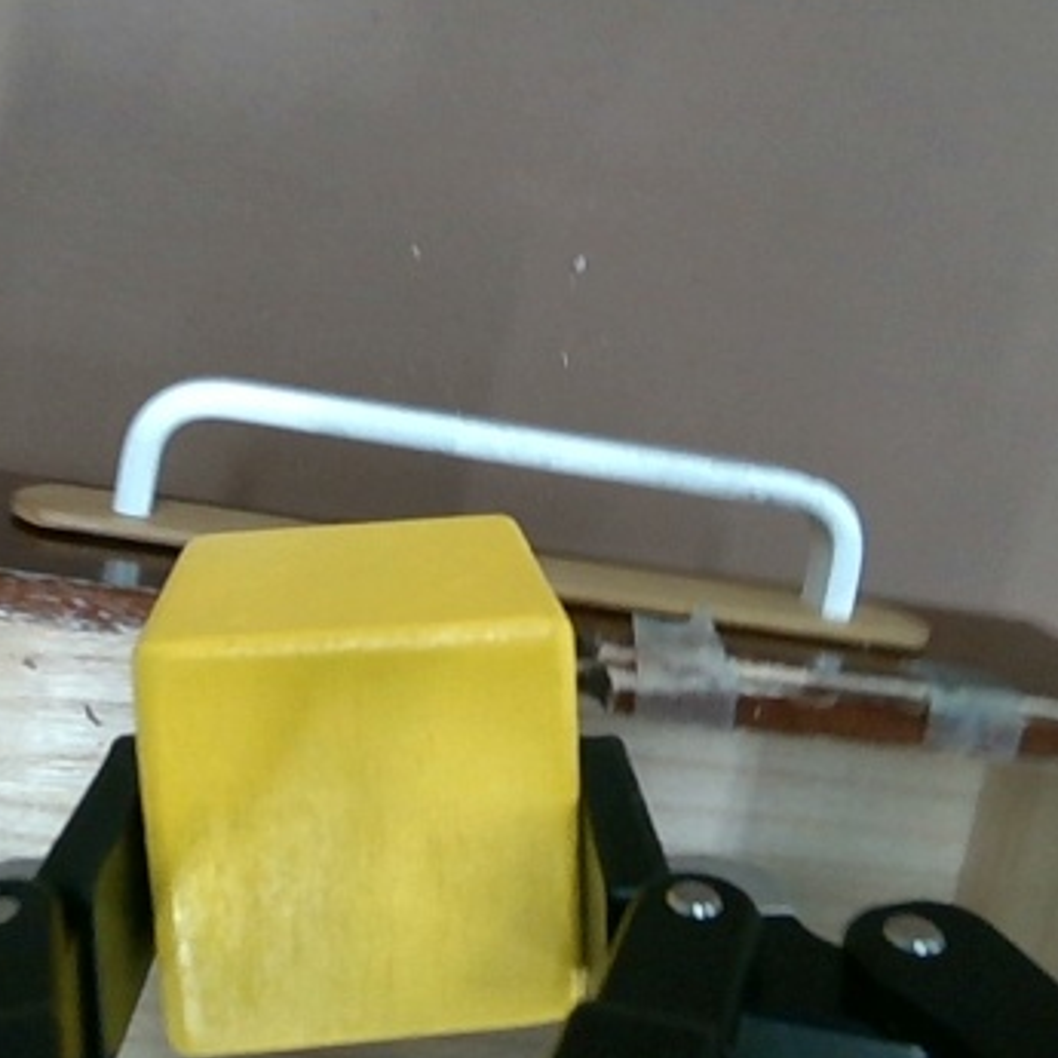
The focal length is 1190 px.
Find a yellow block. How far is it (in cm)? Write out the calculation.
Location: (354, 777)
Endpoints: (141, 804), (578, 761)
Span in pixels = √((578 − 141)² + (804 − 761)²) = 439 px
Physical span ≈ 4.9 cm
Depth = focal length × physical span ÷ span in pixels = 1190 × 4.9 ÷ 439 = 13.3 cm
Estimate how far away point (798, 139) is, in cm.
40.3
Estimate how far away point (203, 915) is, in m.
0.131
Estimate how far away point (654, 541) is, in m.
0.421
